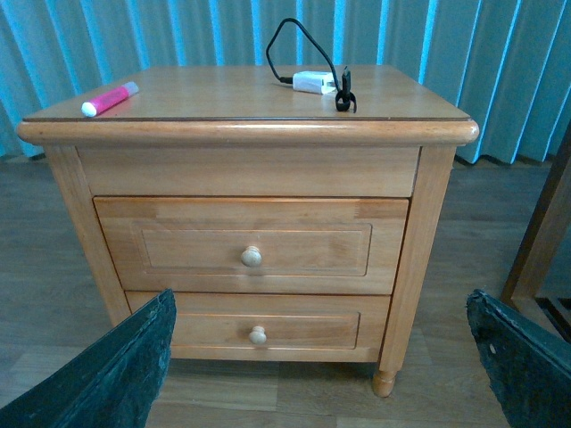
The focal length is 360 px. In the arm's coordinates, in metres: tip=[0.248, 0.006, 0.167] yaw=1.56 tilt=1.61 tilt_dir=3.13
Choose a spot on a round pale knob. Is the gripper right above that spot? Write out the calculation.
Round pale knob: at (252, 257)
Spot straight below the gripper: below the image
Gap right in the image ≈ -0.055 m
Gap up in the image ≈ 0.278 m
Image right, in the arm's axes = (cos(yaw), sin(yaw)) = (cos(1.56), sin(1.56)) = (0.011, 1.000)
Image up, in the arm's axes = (-sin(yaw), cos(yaw)) = (-1.000, 0.011)
Move = gap right × image right + gap up × image up = -0.055 × (0.011, 1.000) + 0.278 × (-1.000, 0.011) = (-0.279, -0.052) m
New position = tip + move = (0.248, 0.006) + (-0.279, -0.052) = (-0.031, -0.046) m
Length of the move = √((-0.279)² + (-0.052)²) = 0.284 m
Lined up (within 0.02 m)? 0.284 ≥ 0.02, so no
